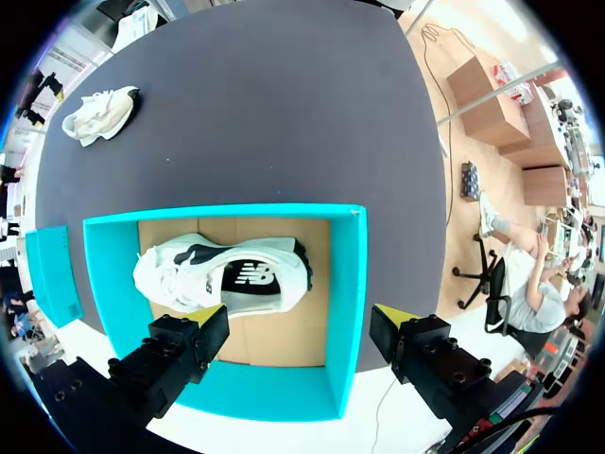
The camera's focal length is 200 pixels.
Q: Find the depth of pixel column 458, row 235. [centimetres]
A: ~111 centimetres
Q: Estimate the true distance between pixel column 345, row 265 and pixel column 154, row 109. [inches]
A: ~18 inches
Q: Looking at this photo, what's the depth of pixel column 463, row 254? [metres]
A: ~1.12 metres
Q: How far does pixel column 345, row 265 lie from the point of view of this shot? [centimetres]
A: ~22 centimetres
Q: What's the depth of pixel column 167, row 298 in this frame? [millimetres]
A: ~218 millimetres
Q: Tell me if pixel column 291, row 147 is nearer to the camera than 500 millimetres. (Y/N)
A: Y
